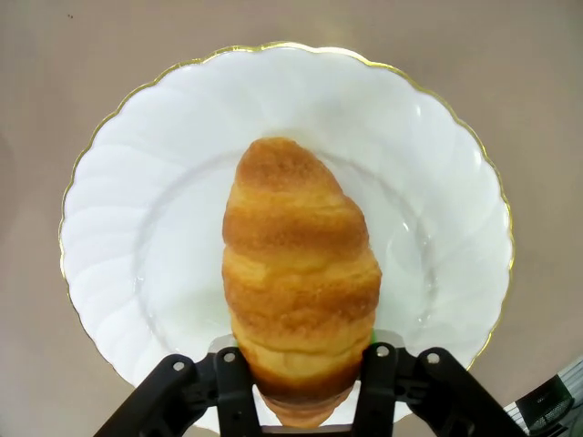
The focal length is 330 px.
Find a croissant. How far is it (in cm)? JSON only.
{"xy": [301, 274], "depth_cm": 9.4}
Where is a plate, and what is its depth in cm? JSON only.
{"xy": [119, 182], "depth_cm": 12.3}
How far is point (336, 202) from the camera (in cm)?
9.7
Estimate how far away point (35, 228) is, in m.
0.15
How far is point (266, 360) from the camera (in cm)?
9.7
